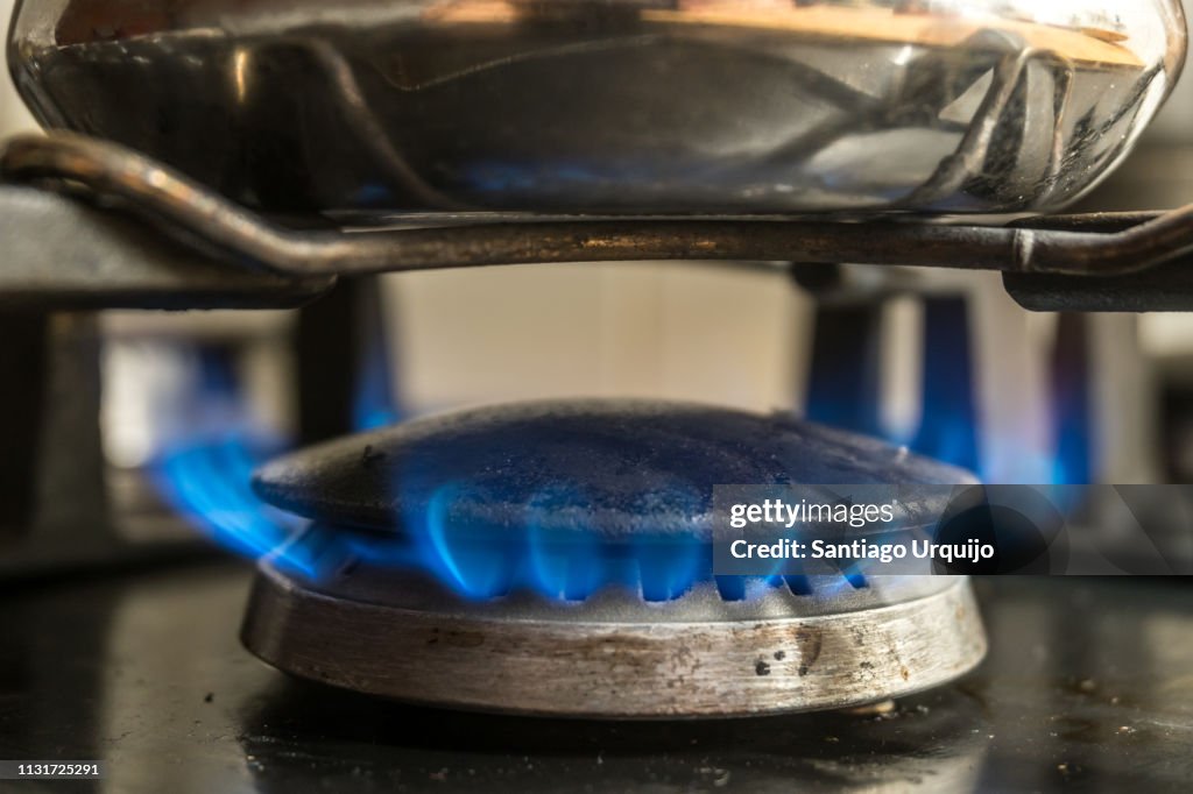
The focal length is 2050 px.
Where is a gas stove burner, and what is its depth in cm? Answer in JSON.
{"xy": [590, 567], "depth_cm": 20.4}
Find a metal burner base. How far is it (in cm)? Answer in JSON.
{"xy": [618, 646], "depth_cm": 19.9}
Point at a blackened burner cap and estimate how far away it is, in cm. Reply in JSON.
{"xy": [581, 465], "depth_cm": 20.6}
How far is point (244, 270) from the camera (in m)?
0.185
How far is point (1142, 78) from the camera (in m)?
0.197
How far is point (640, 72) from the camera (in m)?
0.180
